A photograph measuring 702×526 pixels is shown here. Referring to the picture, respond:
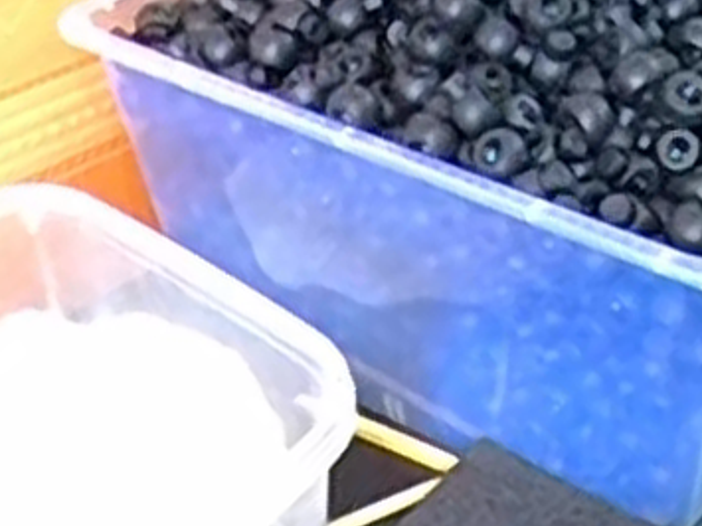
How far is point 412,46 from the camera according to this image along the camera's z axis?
0.469 metres

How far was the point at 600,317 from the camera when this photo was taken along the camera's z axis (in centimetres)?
42.3

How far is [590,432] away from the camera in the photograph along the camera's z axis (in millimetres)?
457

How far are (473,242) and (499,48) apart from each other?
0.068 meters

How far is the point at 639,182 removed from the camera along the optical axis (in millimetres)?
428

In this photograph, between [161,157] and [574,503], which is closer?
[574,503]

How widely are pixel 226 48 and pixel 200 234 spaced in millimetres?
96

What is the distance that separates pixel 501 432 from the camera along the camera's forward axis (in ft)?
1.618

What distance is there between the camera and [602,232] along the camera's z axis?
0.393 metres

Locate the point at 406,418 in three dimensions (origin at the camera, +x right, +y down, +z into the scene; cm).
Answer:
(2.2, 6.2, 53.6)

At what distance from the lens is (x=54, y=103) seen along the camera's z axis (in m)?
0.566

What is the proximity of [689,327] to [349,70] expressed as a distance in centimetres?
15.3

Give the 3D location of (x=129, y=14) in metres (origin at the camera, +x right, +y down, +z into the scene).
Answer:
(-0.086, -0.097, 0.541)

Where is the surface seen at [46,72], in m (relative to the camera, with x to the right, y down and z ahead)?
(-0.120, -0.076, 0.557)

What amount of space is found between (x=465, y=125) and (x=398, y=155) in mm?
24

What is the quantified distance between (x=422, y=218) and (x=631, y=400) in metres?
0.093

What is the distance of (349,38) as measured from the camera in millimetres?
489

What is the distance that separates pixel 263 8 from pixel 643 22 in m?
0.144

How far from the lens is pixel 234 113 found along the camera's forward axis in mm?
489
